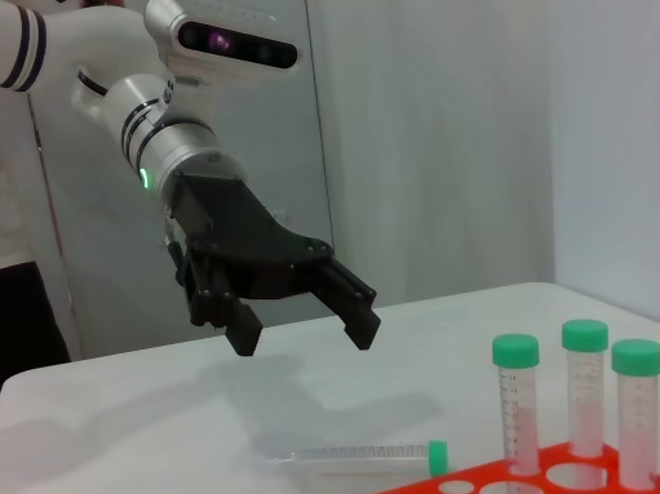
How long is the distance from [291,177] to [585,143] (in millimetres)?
1498

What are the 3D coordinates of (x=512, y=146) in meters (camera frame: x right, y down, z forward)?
(0.304, -0.168, 1.312)

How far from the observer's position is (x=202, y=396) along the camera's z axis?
684mm

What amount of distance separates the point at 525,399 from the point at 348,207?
74.48 inches

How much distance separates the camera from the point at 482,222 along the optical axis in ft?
4.726

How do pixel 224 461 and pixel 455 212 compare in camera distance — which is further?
pixel 455 212

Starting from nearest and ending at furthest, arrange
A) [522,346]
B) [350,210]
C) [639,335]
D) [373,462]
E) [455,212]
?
[522,346] < [373,462] < [639,335] < [455,212] < [350,210]

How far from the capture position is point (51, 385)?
29.40 inches

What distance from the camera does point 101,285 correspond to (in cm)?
219.5

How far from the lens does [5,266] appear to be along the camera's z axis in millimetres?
1299

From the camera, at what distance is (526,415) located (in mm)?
268

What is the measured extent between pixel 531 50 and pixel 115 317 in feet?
4.762

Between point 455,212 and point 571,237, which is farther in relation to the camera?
point 455,212

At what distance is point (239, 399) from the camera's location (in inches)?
26.54

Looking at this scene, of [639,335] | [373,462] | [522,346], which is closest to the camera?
[522,346]

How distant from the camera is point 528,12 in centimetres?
120.5

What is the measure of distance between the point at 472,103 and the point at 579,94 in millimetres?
569

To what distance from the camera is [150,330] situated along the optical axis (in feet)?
7.397

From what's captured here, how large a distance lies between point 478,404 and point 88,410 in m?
0.331

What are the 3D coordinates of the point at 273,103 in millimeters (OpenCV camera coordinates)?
(-163, -412, 2255)

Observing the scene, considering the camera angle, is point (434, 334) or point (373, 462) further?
point (434, 334)

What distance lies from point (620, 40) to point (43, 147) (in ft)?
5.552

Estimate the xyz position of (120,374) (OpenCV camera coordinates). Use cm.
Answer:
(-20.2, 12.4, 75.5)
